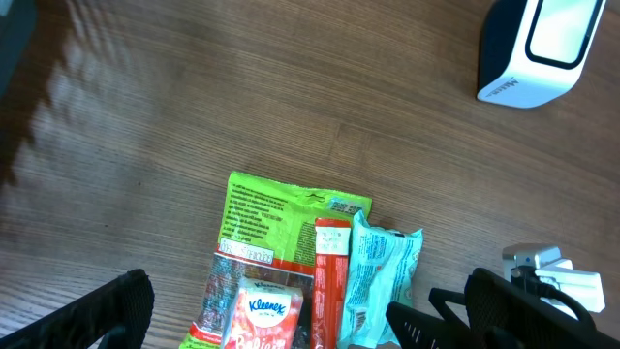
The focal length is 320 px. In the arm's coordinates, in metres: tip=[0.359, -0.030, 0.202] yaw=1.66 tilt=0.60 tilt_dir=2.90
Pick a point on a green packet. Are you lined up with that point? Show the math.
Green packet: at (272, 208)
Spot straight below the gripper: (263, 235)
Offset right in the image ≈ 0.008 m
Offset up in the image ≈ 0.023 m
Image right, in the arm's axes = (cos(yaw), sin(yaw)) = (cos(1.66), sin(1.66)) = (-0.089, 0.996)
Image up, in the arm's axes = (-sin(yaw), cos(yaw)) = (-0.996, -0.089)
Move = offset right * image right + offset up * image up = 0.008 * (-0.089, 0.996) + 0.023 * (-0.996, -0.089) = (-0.024, 0.006) m
New position = tip + move = (0.359, -0.030) + (-0.024, 0.006) = (0.335, -0.024) m
Distance to move = sqrt((-0.024)^2 + 0.006^2) = 0.025 m
Lined up (within 0.02 m)? 0.025 >= 0.02, so no
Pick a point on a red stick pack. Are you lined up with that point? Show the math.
Red stick pack: at (330, 262)
Spot straight below the gripper: (263, 235)
Offset right in the image ≈ 0.060 m
Offset up in the image ≈ -0.024 m
Image right, in the arm's axes = (cos(yaw), sin(yaw)) = (cos(1.66), sin(1.66)) = (-0.089, 0.996)
Image up, in the arm's axes = (-sin(yaw), cos(yaw)) = (-0.996, -0.089)
Move = offset right * image right + offset up * image up = 0.060 * (-0.089, 0.996) + (-0.024) * (-0.996, -0.089) = (0.019, 0.062) m
New position = tip + move = (0.359, -0.030) + (0.019, 0.062) = (0.378, 0.032) m
Distance to move = sqrt(0.019^2 + 0.062^2) = 0.065 m
Lined up (within 0.02 m)? 0.065 >= 0.02, so no
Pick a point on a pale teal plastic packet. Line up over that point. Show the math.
Pale teal plastic packet: at (386, 250)
Spot straight below the gripper: (263, 235)
Offset right in the image ≈ 0.111 m
Offset up in the image ≈ -0.015 m
Image right, in the arm's axes = (cos(yaw), sin(yaw)) = (cos(1.66), sin(1.66)) = (-0.089, 0.996)
Image up, in the arm's axes = (-sin(yaw), cos(yaw)) = (-0.996, -0.089)
Move = offset right * image right + offset up * image up = 0.111 * (-0.089, 0.996) + (-0.015) * (-0.996, -0.089) = (0.005, 0.112) m
New position = tip + move = (0.359, -0.030) + (0.005, 0.112) = (0.364, 0.082) m
Distance to move = sqrt(0.005^2 + 0.112^2) = 0.112 m
Lined up to begin with (within 0.02 m)? 0.112 >= 0.02, so no
